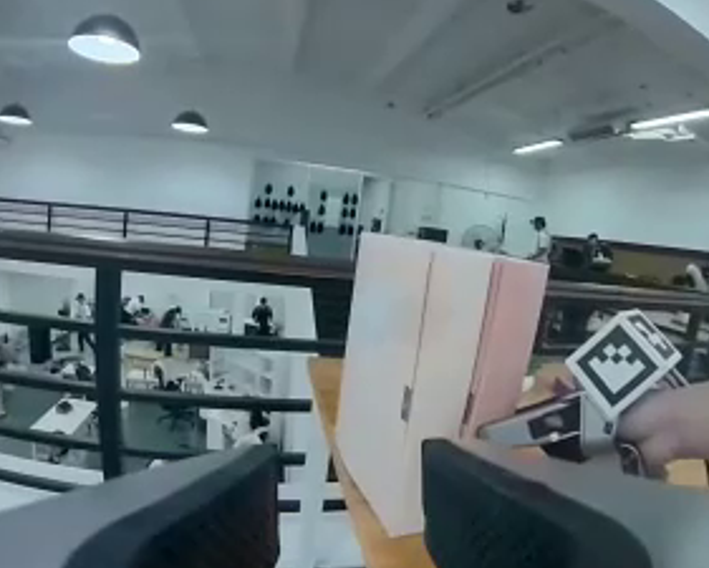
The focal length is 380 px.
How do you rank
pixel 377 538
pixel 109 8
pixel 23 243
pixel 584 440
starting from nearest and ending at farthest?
1. pixel 584 440
2. pixel 377 538
3. pixel 23 243
4. pixel 109 8

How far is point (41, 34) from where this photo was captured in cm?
349.6

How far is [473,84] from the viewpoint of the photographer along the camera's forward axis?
495.3 centimetres

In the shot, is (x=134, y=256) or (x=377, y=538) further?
(x=134, y=256)

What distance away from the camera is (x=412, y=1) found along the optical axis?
335.0cm

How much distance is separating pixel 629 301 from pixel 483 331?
1275 mm

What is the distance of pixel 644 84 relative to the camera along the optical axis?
12.015 ft

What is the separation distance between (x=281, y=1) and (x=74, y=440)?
4455 millimetres

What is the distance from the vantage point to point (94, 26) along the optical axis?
181.3 cm

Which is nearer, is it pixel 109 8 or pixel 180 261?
pixel 180 261

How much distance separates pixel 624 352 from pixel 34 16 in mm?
5938

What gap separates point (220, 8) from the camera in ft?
11.951

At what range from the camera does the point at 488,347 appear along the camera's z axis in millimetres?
345

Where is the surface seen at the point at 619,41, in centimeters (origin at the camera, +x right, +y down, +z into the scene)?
(273.0, -242.3, 301.3)

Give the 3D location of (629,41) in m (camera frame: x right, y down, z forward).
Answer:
(2.815, -2.403, 2.955)

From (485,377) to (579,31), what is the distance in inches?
170.56

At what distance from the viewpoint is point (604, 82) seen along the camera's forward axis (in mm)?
3932

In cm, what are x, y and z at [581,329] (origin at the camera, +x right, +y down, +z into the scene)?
(169.4, 35.5, 262.6)

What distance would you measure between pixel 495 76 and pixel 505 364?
5.260 meters

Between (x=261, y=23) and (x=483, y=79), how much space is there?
3061 mm

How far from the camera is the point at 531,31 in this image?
341.1 centimetres

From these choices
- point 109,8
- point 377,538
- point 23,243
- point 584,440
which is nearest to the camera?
point 584,440

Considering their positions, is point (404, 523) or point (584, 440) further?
point (404, 523)
